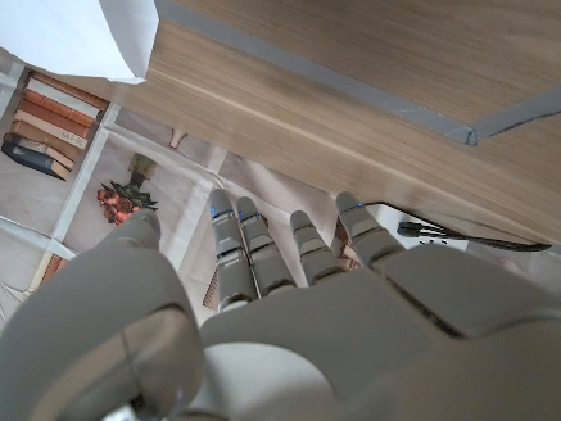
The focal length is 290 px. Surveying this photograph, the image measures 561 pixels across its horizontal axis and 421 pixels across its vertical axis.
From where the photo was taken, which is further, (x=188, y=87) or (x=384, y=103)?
(x=188, y=87)

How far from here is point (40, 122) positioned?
1.334 ft

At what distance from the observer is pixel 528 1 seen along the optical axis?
0.444 feet

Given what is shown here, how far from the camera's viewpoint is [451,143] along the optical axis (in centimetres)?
24.7

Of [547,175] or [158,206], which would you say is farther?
[158,206]

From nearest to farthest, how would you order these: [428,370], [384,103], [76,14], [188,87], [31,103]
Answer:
[428,370] < [76,14] < [384,103] < [188,87] < [31,103]

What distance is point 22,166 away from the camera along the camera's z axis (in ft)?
1.302

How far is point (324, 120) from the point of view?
272mm

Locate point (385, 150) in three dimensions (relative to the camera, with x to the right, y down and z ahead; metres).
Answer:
(0.095, -0.051, 0.292)

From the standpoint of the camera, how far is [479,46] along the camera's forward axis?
0.160 m

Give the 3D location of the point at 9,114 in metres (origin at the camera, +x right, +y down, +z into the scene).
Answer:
(-0.441, -0.145, 0.399)

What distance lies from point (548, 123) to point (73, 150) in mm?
533

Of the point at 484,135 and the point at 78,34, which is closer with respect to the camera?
the point at 78,34

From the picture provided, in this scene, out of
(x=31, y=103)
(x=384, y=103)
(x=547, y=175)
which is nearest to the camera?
(x=384, y=103)

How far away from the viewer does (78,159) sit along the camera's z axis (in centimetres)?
41.4

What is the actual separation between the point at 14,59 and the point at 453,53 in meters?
0.576

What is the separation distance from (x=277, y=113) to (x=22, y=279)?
1.488 ft

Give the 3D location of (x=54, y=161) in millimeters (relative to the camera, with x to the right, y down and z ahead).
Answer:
(-365, -74, 407)

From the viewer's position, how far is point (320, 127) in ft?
0.945

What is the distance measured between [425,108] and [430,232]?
0.799 feet

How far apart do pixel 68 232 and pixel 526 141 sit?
53.1 centimetres

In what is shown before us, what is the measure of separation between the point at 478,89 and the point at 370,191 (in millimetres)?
237

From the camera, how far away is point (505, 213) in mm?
341
